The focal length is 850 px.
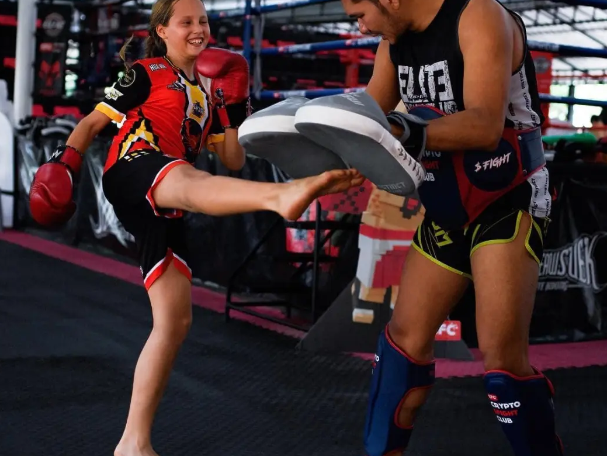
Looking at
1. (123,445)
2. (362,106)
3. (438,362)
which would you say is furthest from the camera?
(438,362)

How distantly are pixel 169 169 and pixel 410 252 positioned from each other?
60 centimetres

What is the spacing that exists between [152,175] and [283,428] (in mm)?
1071

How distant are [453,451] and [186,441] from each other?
78cm

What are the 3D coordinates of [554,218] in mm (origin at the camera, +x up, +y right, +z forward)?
(44, 1211, 4077)

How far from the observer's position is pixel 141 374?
2177mm

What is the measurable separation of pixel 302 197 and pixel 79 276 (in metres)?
4.43

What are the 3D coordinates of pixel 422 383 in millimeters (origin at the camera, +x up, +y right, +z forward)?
(-367, 282, 2009)

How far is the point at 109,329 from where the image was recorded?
4049 millimetres

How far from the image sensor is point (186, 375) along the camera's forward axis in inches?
129

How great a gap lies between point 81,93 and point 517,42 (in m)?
8.25

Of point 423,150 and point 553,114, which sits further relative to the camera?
point 553,114

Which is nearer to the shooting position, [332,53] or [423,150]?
[423,150]

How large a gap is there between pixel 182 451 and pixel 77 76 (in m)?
7.82

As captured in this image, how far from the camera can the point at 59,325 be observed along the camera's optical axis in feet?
13.4

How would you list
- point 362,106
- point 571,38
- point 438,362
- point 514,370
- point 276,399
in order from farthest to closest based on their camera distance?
1. point 571,38
2. point 438,362
3. point 276,399
4. point 514,370
5. point 362,106

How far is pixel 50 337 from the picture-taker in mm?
3833

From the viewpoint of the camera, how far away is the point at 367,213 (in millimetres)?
3691

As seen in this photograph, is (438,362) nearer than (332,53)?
Yes

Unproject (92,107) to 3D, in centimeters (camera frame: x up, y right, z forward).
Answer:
(148, -259, 1042)

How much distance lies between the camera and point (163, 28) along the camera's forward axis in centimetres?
228

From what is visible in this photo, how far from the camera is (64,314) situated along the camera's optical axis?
439cm

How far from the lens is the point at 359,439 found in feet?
8.55
